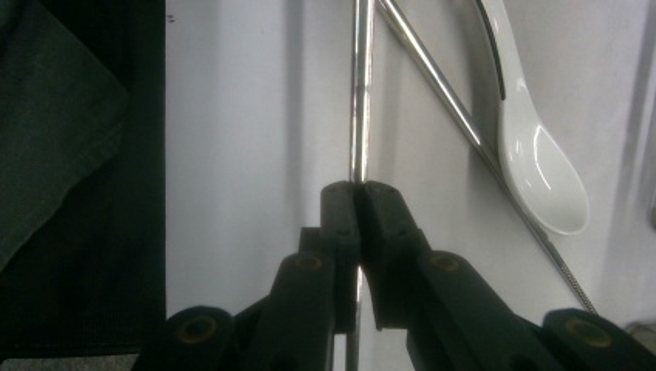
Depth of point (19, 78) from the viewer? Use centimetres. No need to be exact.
Relative to the camera, point (19, 78) sits at a depth of 17 centimetres.

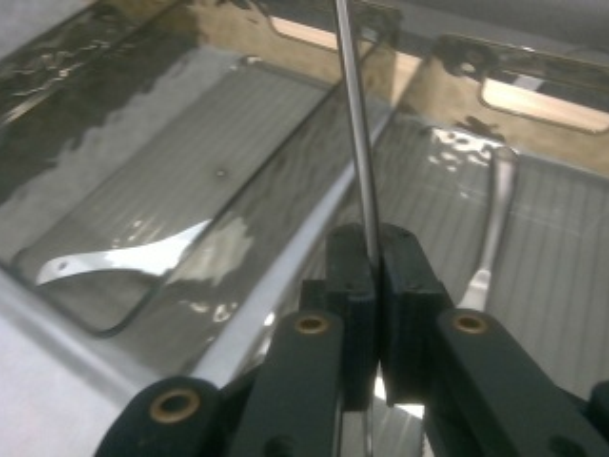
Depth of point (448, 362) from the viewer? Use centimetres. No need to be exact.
Relative to the camera, point (448, 362) sits at a depth of 6 centimetres.

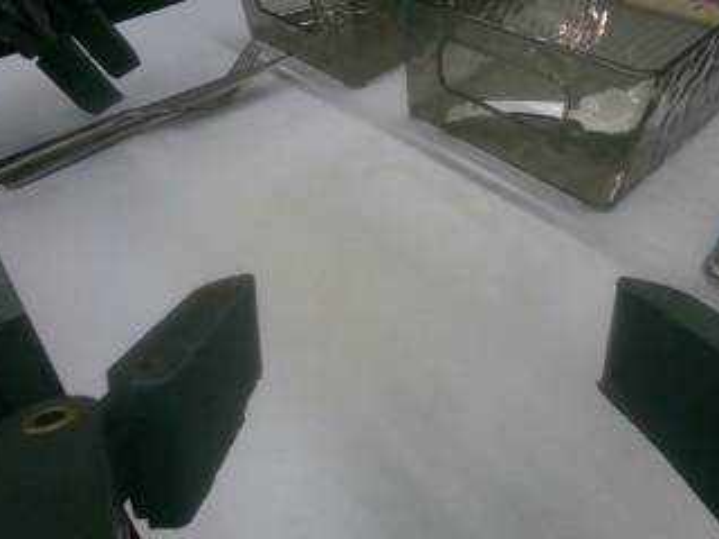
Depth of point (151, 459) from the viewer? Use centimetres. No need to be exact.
Relative to the camera, point (151, 459) sits at a depth of 7 centimetres.

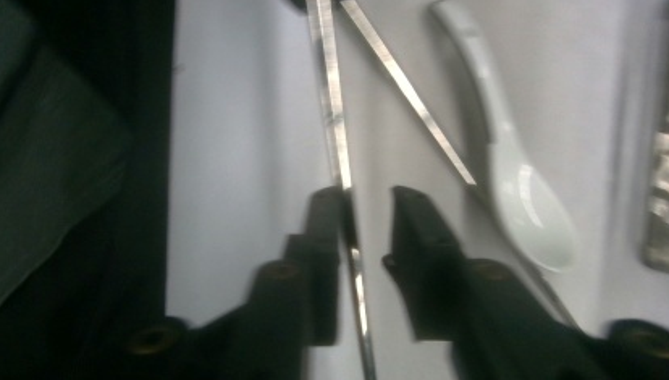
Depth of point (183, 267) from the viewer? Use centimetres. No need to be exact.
Relative to the camera, point (183, 267) sits at a depth of 15 centimetres.

